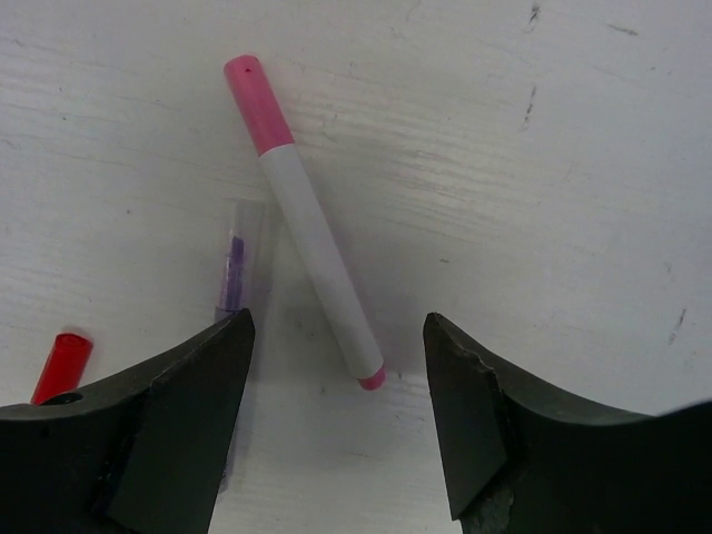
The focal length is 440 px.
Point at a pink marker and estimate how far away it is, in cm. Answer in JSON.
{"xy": [270, 134], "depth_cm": 14.4}
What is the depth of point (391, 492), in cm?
18.1
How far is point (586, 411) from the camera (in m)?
0.068
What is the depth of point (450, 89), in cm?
14.8
